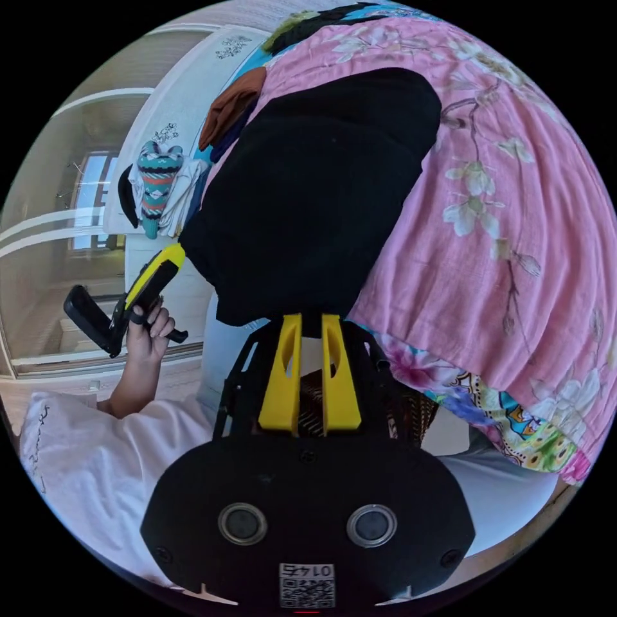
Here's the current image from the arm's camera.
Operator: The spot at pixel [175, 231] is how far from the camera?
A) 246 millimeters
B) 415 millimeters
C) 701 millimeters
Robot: C
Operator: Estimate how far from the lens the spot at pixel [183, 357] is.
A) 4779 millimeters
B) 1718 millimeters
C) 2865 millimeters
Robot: B
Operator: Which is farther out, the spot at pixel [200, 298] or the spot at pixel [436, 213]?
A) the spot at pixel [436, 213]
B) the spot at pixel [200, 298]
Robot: B
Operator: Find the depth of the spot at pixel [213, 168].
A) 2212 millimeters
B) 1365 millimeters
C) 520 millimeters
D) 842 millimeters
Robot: C
